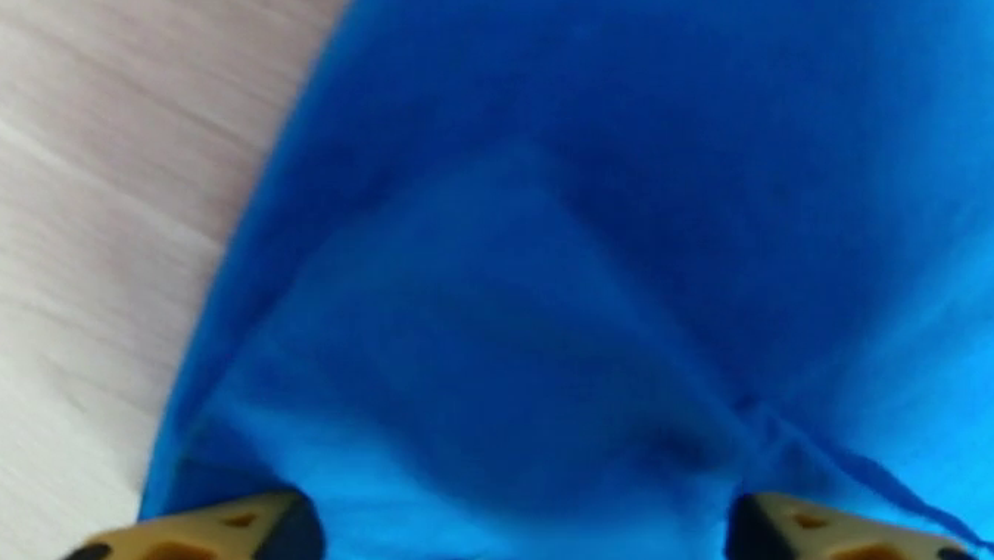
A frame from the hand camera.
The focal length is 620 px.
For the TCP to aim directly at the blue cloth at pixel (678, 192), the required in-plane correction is 1.8 cm to the right and 5.4 cm up.
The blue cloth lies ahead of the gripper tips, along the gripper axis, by 1.0 cm.
